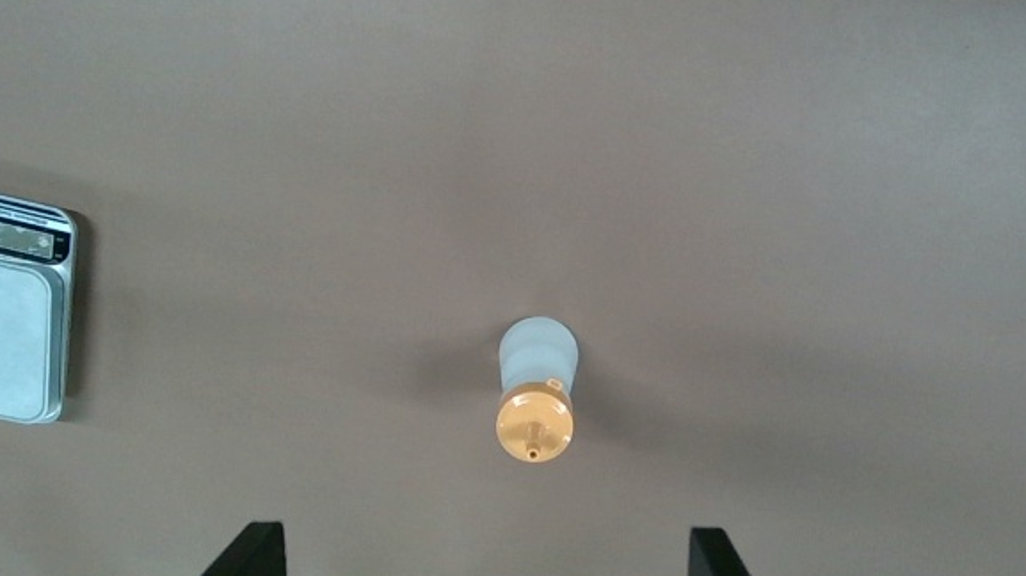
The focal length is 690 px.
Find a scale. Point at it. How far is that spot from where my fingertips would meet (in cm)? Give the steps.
Where the fingertips would meet: at (492, 541), depth ≈ 16.4 cm
Scale: at (18, 242), depth ≈ 58.5 cm
Forward = object depth - fingertip depth = 58.5 - 16.4 = 42.1 cm
Right of the fingertips ≈ -43.5 cm
Down from the fingertips ≈ -10.1 cm
Distance = sqrt(forward^2 + right^2 + down^2) = sqrt(42.1^2 + (-43.5)^2 + (-10.1)^2) = 61.4 cm
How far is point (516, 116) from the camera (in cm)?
57.5
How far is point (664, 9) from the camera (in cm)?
55.3
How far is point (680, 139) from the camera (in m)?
0.578
